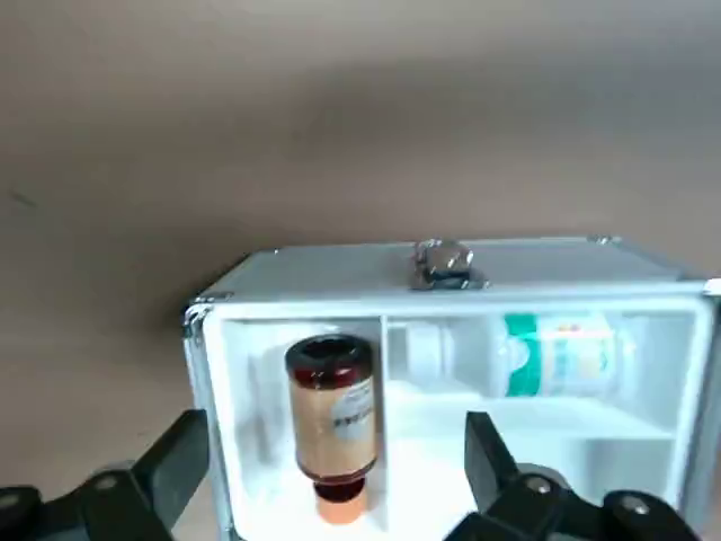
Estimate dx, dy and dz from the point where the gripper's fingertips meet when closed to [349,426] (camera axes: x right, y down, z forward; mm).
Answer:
(2, 22, 55)

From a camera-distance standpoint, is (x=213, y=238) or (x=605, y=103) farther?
(x=213, y=238)

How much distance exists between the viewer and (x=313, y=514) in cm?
24.5

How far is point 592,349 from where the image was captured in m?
0.190

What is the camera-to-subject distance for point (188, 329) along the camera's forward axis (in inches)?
7.98

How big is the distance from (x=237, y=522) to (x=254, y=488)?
19 mm

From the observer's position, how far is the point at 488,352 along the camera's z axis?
194mm

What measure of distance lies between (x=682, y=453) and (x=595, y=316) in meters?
0.088

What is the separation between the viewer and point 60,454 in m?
0.376

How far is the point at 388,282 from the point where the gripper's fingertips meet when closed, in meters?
0.072

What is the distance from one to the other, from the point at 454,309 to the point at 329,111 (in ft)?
0.542

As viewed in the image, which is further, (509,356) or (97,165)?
(97,165)

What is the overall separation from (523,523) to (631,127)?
27.9 cm

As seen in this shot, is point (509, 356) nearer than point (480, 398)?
Yes

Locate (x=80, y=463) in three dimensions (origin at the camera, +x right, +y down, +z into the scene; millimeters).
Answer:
(-246, 163, 377)

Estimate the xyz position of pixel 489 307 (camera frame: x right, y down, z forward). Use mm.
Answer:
(56, 13, 194)

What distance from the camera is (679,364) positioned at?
20.4cm

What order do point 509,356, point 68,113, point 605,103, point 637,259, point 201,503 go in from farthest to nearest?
point 201,503
point 68,113
point 605,103
point 637,259
point 509,356

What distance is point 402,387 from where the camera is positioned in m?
0.245

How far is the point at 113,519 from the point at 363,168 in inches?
9.78

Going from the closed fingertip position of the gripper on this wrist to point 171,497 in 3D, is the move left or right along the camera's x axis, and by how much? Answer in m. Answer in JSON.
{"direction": "left", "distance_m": 0.042}

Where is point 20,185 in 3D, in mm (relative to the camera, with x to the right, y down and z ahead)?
(-246, -66, 312)

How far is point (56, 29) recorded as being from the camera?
282 millimetres

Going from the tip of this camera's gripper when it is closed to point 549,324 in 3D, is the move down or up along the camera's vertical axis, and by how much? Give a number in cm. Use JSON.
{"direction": "up", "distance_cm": 3.0}

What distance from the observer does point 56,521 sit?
0.093 metres

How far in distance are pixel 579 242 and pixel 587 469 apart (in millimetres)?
137

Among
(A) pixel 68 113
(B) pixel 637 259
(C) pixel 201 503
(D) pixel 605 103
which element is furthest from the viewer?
(C) pixel 201 503
